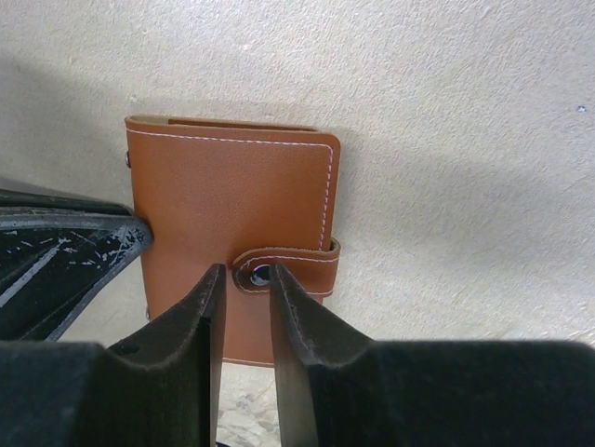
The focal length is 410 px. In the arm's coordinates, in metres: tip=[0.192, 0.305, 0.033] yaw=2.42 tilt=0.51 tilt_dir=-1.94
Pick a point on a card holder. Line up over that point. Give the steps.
Card holder: at (231, 196)
Where the gripper would land: (250, 263)
Offset right in the image ≈ -0.008 m
Offset up in the image ≈ 0.027 m
Image right, in the arm's axes = (cos(yaw), sin(yaw)) = (cos(2.42), sin(2.42)) = (-0.751, 0.661)
Image up, in the arm's axes = (-sin(yaw), cos(yaw)) = (-0.661, -0.751)
Move = offset right × image right + offset up × image up = -0.008 × (-0.751, 0.661) + 0.027 × (-0.661, -0.751) = (-0.012, -0.026) m
Target = tip + move = (0.192, 0.305) + (-0.012, -0.026) = (0.180, 0.279) m
Length of the move = √((-0.012)² + (-0.026)²) = 0.029 m
Already lined up (within 0.02 m)? 0.029 ≥ 0.02, so no
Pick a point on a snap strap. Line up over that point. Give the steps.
Snap strap: at (305, 265)
Where the gripper would land: (250, 263)
Offset right in the image ≈ 0.021 m
Offset up in the image ≈ -0.001 m
Image right, in the arm's axes = (cos(yaw), sin(yaw)) = (cos(2.42), sin(2.42)) = (-0.751, 0.661)
Image up, in the arm's axes = (-sin(yaw), cos(yaw)) = (-0.661, -0.751)
Move = offset right × image right + offset up × image up = 0.021 × (-0.751, 0.661) + (-0.001) × (-0.661, -0.751) = (-0.015, 0.015) m
Target = tip + move = (0.192, 0.305) + (-0.015, 0.015) = (0.177, 0.320) m
Length of the move = √((-0.015)² + 0.015²) = 0.021 m
Already lined up (within 0.02 m)? 0.021 ≥ 0.02, so no
